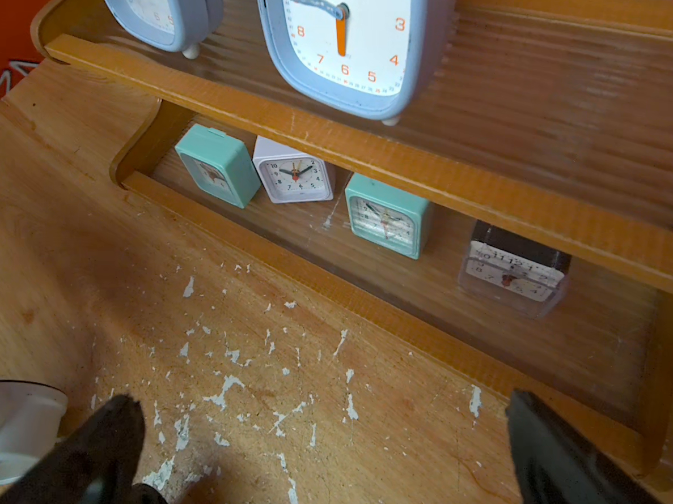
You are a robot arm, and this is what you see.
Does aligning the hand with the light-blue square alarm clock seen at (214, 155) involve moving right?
no
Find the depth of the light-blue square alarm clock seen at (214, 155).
Close to 12.9 inches.
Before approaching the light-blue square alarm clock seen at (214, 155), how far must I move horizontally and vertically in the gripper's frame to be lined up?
You'd move 3.7 inches to the left and 1.1 inches down.
